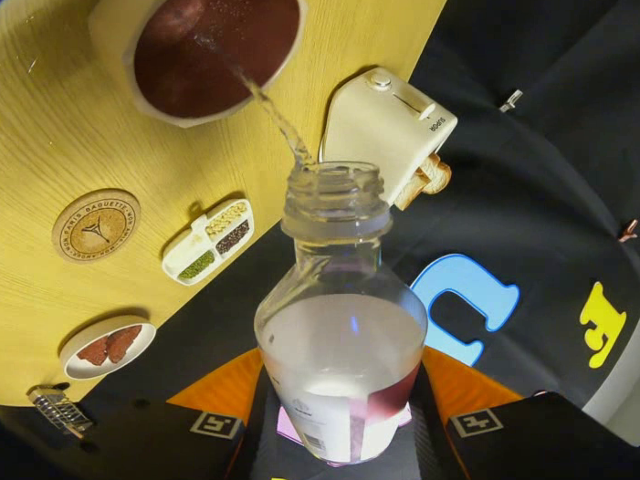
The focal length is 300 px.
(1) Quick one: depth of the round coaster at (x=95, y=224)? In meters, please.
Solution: 0.215 m
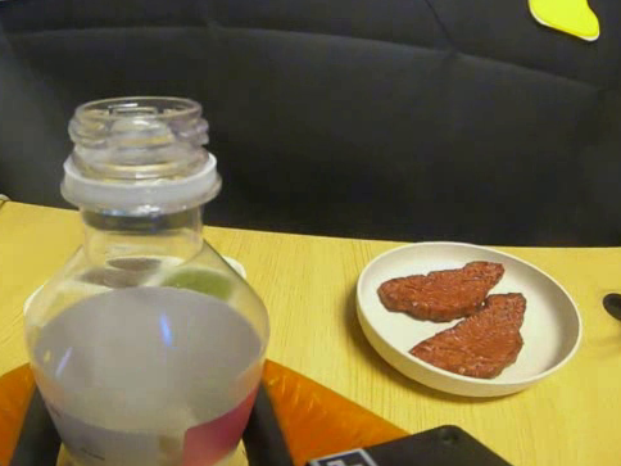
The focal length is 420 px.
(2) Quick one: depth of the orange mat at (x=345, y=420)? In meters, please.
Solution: 0.111 m
